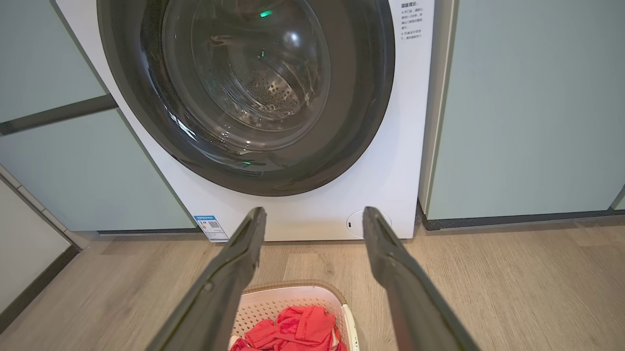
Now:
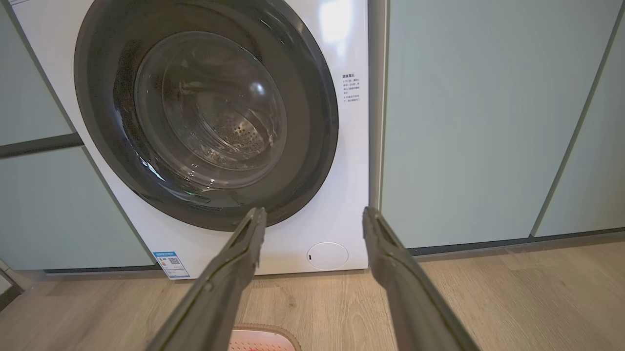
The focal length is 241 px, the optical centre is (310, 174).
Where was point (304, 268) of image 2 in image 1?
[343, 236]
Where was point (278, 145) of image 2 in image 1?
[316, 103]
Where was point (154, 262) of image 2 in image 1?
[195, 225]
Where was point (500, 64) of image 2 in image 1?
out of view
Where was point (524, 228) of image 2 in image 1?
[604, 200]
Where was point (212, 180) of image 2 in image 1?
[247, 142]
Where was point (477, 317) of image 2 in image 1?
[538, 296]
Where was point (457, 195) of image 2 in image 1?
[528, 159]
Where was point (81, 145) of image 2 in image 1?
[115, 107]
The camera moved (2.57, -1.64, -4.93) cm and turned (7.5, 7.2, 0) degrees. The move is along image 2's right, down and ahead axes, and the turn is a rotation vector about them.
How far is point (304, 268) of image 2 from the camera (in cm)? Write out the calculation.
Match in image 1: (343, 236)
Lens distortion: small
Without the rotation = (343, 236) rotated by (-7.5, -7.2, 0) degrees = (313, 270)
Shift in x = 313 - 304 = 9 px, too small to triangulate
Depth by eye ≈ 67.5 cm
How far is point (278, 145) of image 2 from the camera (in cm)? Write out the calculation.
Match in image 1: (316, 103)
Lens distortion: small
Without the rotation = (316, 103) rotated by (-7.5, -7.2, 0) degrees = (286, 136)
Shift in y = 136 - 145 = -9 px, too small to triangulate
Depth by eye ≈ 49.3 cm
